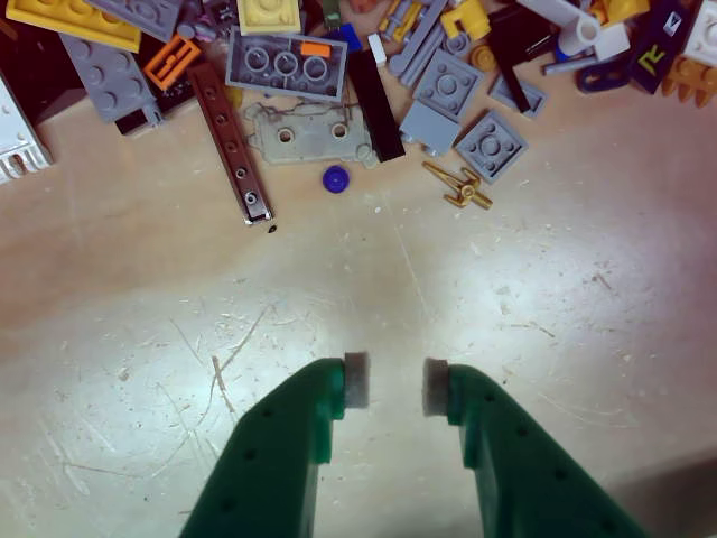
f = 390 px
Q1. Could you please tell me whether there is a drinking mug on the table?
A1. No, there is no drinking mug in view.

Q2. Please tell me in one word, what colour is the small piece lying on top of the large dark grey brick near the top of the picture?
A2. Orange

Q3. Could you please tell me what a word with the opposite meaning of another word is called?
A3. It is called an antonym.

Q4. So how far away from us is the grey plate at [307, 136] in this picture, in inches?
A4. 4.7

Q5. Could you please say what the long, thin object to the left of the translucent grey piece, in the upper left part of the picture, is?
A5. A long brown toy brick

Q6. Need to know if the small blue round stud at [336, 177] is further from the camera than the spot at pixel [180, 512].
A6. No

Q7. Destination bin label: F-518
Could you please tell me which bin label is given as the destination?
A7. F-518

